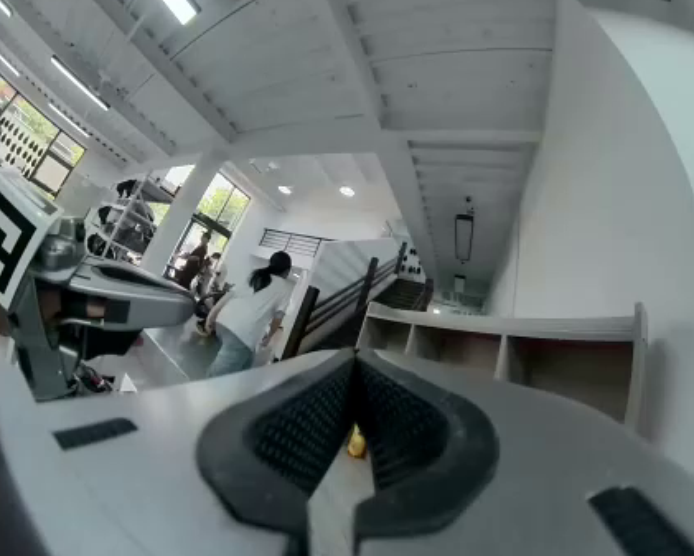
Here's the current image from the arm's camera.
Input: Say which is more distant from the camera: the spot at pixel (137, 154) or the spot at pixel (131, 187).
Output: The spot at pixel (137, 154).
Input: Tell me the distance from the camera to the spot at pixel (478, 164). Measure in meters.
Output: 1.94m.
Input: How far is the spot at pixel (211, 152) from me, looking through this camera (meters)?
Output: 2.83m.
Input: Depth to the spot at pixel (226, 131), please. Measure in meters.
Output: 2.53m.
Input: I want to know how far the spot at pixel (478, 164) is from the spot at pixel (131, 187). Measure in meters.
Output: 3.96m.
